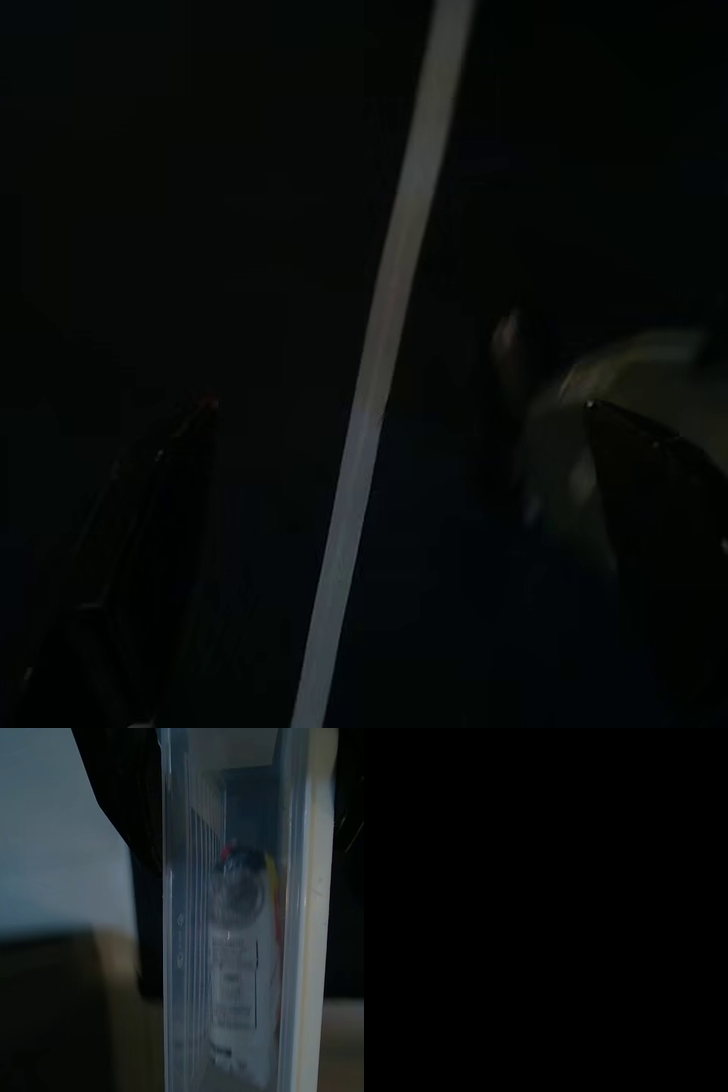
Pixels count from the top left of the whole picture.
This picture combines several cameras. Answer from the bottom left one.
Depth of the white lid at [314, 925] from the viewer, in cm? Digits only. 9.4
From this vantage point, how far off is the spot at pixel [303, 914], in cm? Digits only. 9.5
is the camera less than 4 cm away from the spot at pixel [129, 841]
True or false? false
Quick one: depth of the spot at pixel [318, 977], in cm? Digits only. 9.9
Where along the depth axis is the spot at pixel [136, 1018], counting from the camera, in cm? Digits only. 88.0
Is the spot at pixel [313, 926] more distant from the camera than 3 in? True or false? true
